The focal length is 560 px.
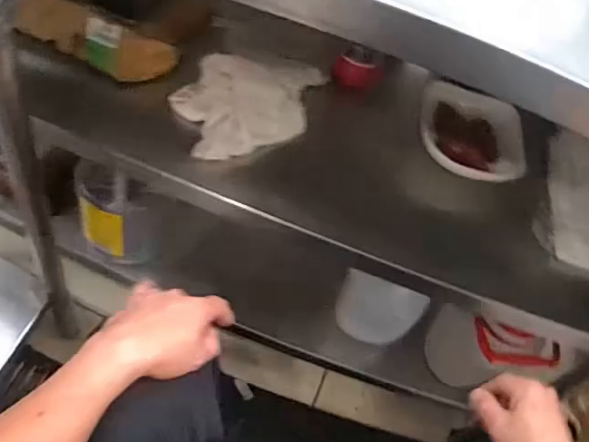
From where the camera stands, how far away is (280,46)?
2.468 feet

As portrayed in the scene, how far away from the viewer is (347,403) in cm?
104.4

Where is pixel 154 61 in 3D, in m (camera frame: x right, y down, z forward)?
(-0.177, -0.202, 0.674)

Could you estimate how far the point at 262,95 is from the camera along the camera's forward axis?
69.4 centimetres

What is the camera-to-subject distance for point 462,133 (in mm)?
721

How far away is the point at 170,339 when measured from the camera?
46.0 cm

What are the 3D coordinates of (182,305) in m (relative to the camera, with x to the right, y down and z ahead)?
(-0.097, 0.077, 0.491)

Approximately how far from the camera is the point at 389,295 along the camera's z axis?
2.567 ft

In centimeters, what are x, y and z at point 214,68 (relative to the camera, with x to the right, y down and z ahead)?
(-10.2, -19.8, 70.1)

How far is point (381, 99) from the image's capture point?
0.741 meters

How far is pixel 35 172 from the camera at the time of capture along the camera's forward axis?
56.9 cm

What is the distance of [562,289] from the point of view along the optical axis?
64.3 centimetres
